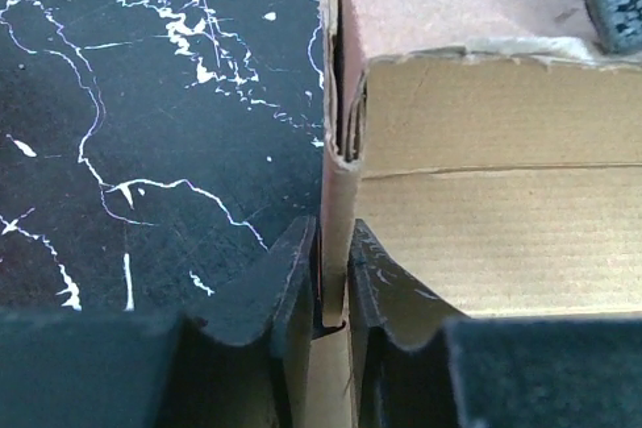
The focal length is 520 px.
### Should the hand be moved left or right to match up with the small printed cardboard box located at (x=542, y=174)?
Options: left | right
right

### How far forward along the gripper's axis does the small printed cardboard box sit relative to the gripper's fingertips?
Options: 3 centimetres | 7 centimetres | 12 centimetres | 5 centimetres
3 centimetres

